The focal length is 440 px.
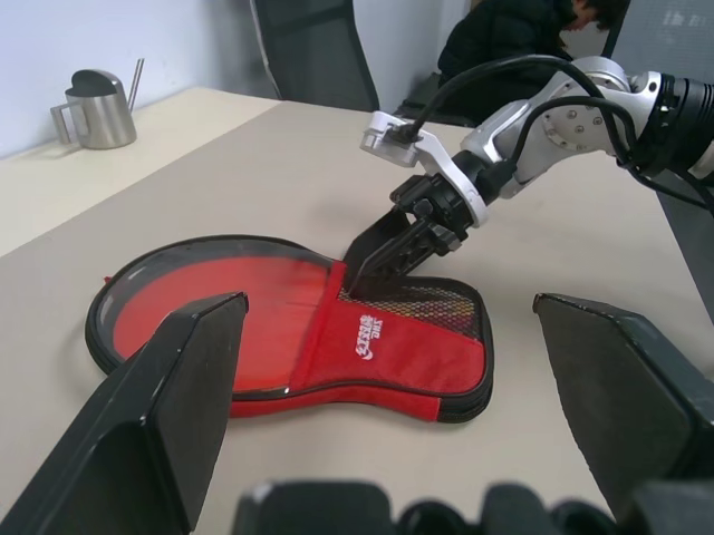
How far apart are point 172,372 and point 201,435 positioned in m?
0.015

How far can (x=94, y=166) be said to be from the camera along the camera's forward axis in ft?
1.954

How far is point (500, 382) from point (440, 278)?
0.095 metres

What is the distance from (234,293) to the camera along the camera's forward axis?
3.79 inches

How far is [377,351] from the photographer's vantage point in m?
0.299

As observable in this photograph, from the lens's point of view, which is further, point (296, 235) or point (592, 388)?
point (296, 235)

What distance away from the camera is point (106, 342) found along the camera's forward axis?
0.298 m

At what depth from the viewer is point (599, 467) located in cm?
7.7

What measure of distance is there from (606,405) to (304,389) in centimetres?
21.4

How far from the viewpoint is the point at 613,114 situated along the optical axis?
0.289 m

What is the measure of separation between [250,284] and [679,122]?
0.321m

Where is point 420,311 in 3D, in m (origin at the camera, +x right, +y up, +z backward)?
(0.050, -0.032, -0.340)

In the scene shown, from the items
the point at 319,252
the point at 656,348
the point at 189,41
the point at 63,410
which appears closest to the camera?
the point at 656,348

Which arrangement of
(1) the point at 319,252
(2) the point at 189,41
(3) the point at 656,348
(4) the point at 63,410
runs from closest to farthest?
1. (3) the point at 656,348
2. (4) the point at 63,410
3. (1) the point at 319,252
4. (2) the point at 189,41

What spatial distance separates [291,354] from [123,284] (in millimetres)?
151

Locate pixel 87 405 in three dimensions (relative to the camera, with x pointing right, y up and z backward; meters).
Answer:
(-0.037, -0.019, -0.061)

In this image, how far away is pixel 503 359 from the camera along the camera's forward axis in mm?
328

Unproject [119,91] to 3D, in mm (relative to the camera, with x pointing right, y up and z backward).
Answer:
(-329, 251, -614)

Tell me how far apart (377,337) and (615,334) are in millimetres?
240

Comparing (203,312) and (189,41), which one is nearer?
(203,312)

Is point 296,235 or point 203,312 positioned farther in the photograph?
point 296,235

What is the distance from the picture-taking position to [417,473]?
0.829 ft

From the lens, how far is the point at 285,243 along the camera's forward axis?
1.269ft
